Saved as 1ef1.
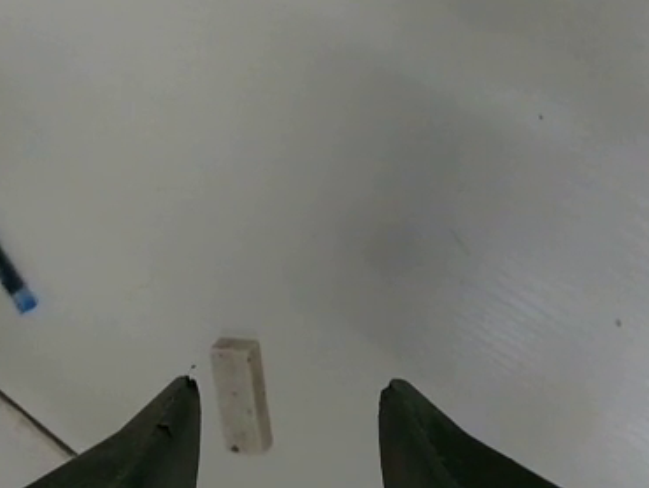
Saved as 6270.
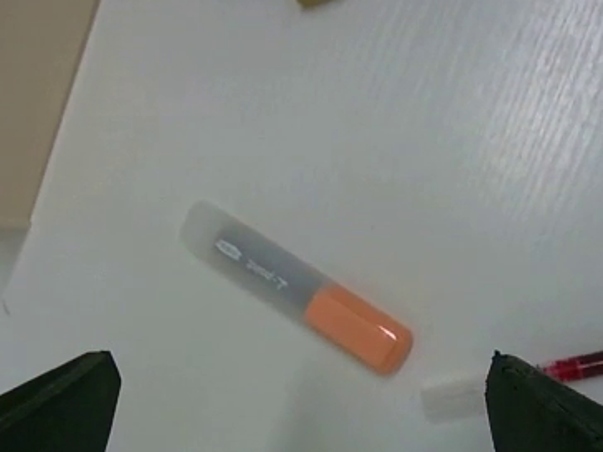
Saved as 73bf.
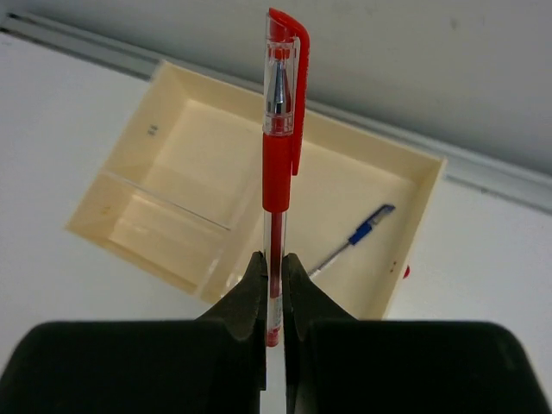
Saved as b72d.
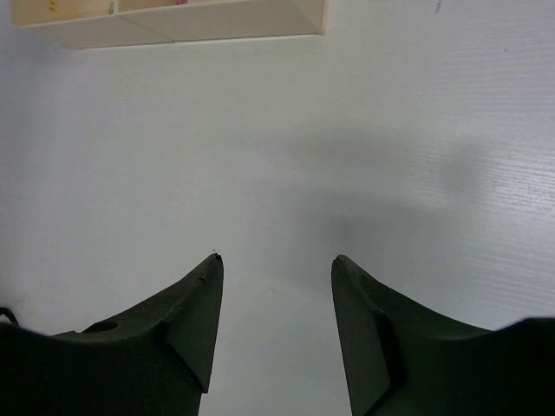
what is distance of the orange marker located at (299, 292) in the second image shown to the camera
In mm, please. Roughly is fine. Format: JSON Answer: {"value_mm": 295}
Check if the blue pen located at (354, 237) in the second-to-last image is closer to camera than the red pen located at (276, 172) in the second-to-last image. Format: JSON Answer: {"value": false}
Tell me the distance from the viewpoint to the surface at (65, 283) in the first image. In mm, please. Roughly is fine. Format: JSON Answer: {"value_mm": 346}
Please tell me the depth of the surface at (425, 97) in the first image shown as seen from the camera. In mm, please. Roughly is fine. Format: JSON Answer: {"value_mm": 249}
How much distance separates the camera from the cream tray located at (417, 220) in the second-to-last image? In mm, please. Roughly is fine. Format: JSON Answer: {"value_mm": 336}
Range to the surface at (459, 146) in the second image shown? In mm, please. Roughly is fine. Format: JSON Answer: {"value_mm": 275}
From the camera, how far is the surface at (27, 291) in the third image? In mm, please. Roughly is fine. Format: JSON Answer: {"value_mm": 409}
